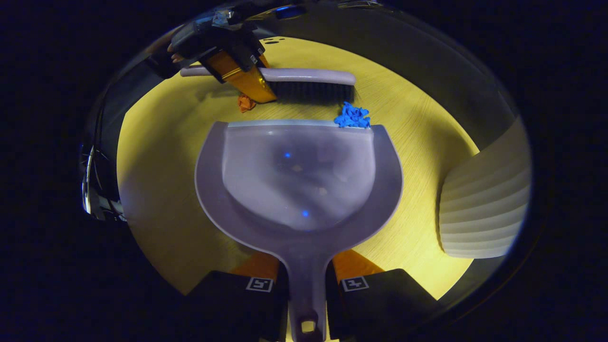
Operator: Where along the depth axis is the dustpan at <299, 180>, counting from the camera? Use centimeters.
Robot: Depth: 16.9 centimeters.
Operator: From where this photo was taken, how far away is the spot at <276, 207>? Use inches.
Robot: I'd say 6.2 inches.
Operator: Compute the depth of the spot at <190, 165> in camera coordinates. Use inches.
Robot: About 7.3 inches from the camera.
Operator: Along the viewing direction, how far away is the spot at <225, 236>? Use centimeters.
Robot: About 15.4 centimeters from the camera.
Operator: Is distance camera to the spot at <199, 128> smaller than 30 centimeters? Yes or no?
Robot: yes
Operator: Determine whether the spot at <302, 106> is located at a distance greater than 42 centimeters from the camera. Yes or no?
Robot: no
